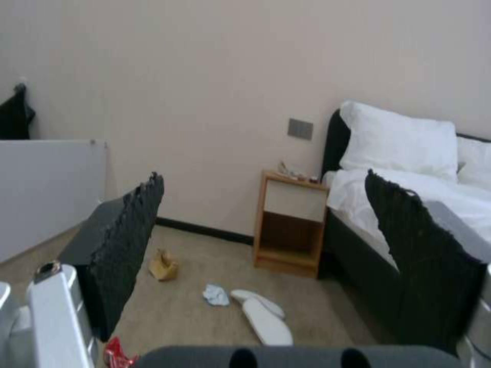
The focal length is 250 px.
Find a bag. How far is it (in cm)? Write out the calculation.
Pixel: (162, 265)
Endpoints: (152, 257), (174, 278)
Size in pixels = √((174 − 152)² + (278 − 257)²) = 30 px
True size ≈ 14.5 cm
Depth = focal length × true size / size in pixels = 250 × 14.5 / 30 = 120.8 cm
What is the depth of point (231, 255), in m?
1.610
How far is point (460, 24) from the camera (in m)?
1.617
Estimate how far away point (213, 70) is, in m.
1.687
